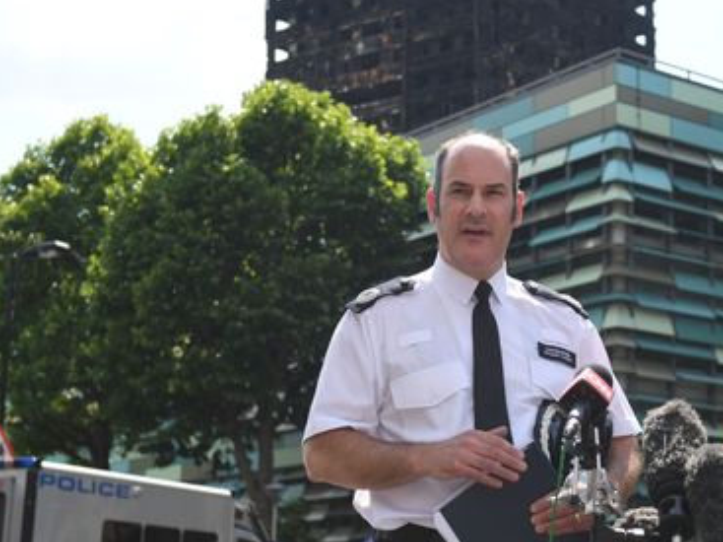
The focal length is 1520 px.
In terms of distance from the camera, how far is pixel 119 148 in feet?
151

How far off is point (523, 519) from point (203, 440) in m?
35.9

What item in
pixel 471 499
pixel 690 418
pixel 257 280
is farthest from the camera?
pixel 257 280

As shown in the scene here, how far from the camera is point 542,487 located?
3.15 m

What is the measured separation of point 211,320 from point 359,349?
33.6 metres

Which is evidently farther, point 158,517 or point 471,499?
point 158,517

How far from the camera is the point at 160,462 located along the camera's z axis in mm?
40127

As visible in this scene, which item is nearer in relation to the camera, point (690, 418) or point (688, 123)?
point (690, 418)

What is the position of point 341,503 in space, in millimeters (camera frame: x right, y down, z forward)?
(-591, 7159, 47091)

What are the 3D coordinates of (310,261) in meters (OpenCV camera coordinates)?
(-1.22, -0.24, 36.50)

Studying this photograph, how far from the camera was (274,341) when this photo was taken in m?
36.0

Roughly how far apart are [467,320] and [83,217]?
42.2 metres

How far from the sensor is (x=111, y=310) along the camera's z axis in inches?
1524

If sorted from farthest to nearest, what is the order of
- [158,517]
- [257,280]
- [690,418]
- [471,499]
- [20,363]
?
[20,363]
[257,280]
[158,517]
[690,418]
[471,499]

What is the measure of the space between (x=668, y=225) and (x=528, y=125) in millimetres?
5766

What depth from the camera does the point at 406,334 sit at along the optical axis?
3356 mm

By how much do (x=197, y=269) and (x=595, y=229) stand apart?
36.6ft

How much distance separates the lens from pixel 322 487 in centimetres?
4731

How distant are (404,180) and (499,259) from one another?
1456 inches

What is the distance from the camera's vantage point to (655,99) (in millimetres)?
42459

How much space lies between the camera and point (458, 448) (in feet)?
10.2

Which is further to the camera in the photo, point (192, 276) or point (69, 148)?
point (69, 148)

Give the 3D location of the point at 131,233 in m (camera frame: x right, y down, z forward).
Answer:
(-5.75, -0.94, 38.47)
